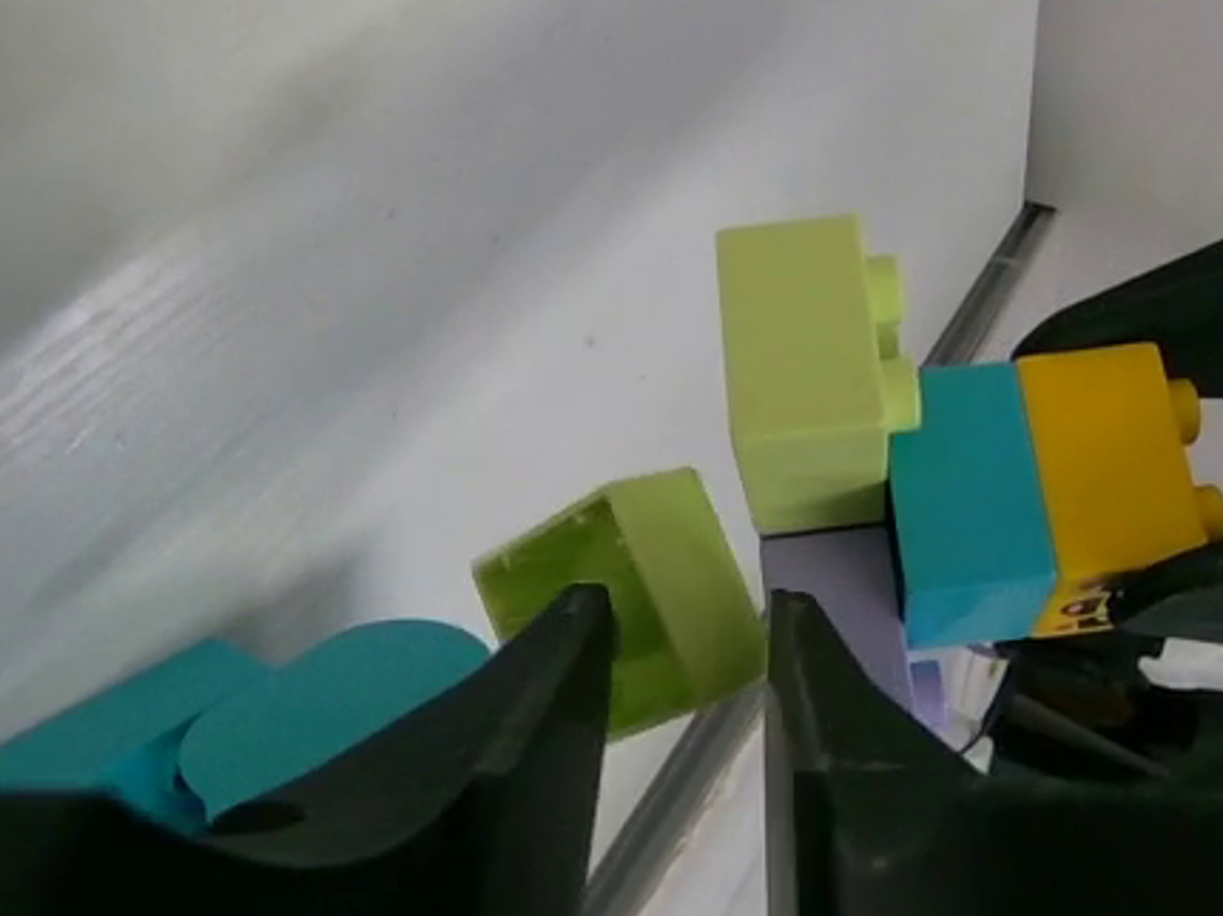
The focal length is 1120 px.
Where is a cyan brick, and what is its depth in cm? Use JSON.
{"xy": [968, 507], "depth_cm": 14.5}
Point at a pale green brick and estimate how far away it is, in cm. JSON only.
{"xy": [809, 368], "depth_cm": 13.9}
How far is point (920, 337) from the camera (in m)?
0.585
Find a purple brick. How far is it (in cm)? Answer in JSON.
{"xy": [843, 593], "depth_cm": 15.5}
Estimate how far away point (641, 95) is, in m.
0.303
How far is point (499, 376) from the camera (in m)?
0.282
